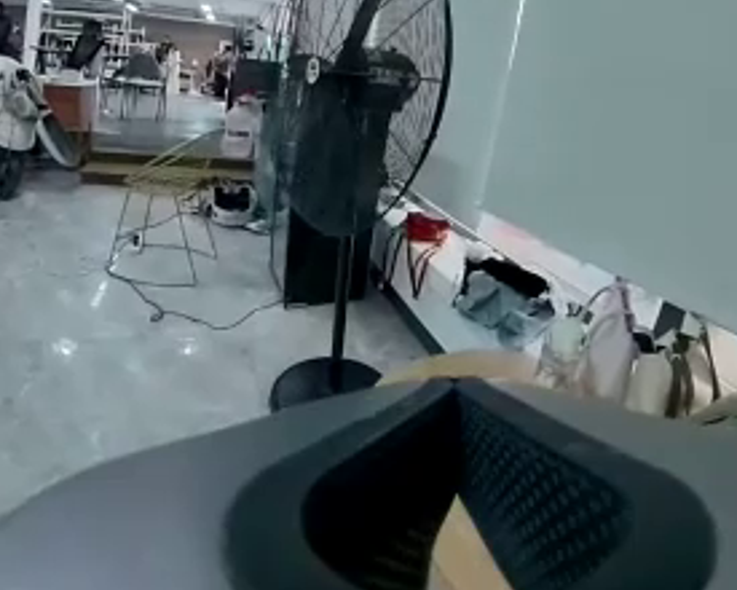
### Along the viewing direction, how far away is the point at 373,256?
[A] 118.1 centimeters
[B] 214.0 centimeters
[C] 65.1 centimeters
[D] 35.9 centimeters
[B] 214.0 centimeters

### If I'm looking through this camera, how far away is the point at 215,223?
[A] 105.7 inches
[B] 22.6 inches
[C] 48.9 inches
[A] 105.7 inches

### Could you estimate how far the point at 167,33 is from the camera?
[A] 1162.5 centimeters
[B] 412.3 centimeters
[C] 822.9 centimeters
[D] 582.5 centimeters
[B] 412.3 centimeters

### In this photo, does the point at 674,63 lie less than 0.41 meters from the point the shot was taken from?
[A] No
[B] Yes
[A] No

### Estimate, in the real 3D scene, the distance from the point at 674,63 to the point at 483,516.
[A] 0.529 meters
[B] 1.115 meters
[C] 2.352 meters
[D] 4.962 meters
[B] 1.115 meters

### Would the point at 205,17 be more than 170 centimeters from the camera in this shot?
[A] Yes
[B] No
[A] Yes

